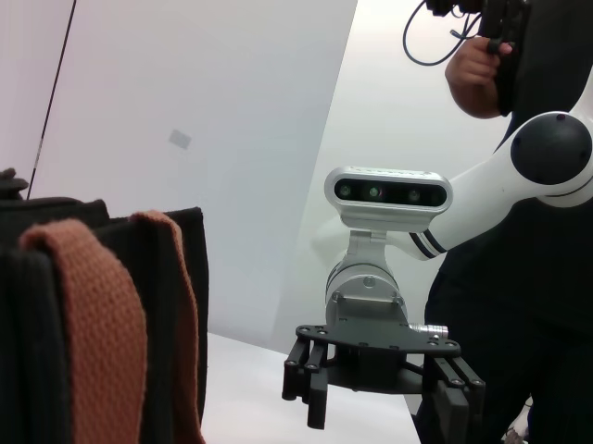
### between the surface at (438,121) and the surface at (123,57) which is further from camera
The surface at (438,121).

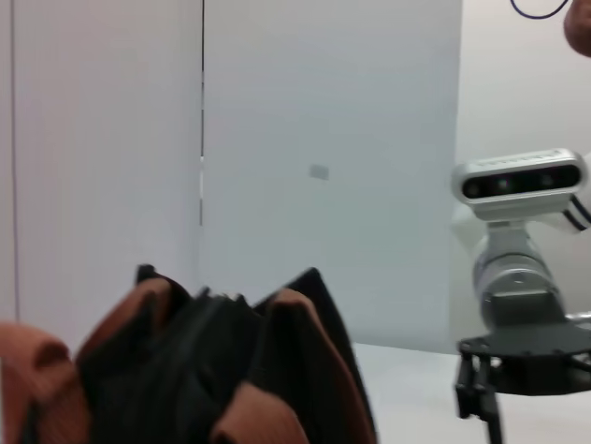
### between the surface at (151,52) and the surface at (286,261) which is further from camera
The surface at (286,261).

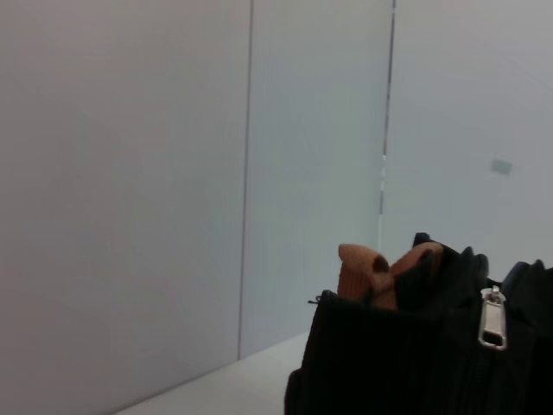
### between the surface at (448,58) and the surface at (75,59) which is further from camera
The surface at (448,58).

